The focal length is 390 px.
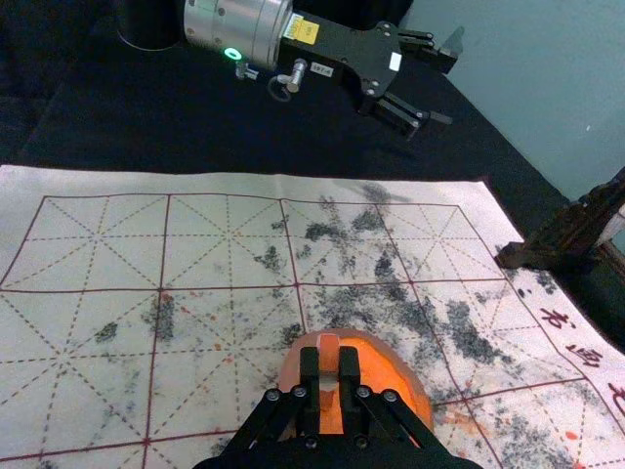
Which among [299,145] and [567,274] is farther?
[299,145]

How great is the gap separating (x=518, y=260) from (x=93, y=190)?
379mm

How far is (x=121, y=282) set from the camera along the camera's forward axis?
0.268 metres

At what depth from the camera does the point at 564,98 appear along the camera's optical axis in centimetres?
47.2

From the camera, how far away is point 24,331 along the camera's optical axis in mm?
232

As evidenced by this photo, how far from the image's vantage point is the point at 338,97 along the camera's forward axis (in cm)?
54.3

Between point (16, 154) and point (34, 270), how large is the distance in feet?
0.474

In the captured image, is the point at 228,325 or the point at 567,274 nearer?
the point at 228,325

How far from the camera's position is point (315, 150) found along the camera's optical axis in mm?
434

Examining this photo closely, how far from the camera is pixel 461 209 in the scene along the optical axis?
40.8cm

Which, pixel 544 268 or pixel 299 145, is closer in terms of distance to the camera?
pixel 544 268

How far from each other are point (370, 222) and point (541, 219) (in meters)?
0.207

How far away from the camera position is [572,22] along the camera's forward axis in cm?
46.4

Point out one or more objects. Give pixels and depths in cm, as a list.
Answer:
- orange-ended block [327,350]: 15.4 cm

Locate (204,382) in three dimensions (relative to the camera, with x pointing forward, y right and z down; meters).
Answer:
(0.231, -0.063, 0.089)

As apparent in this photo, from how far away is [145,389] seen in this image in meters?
0.222

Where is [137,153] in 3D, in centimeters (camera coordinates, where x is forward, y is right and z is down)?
(37.0, -16.7, -7.8)

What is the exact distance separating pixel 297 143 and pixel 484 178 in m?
0.230
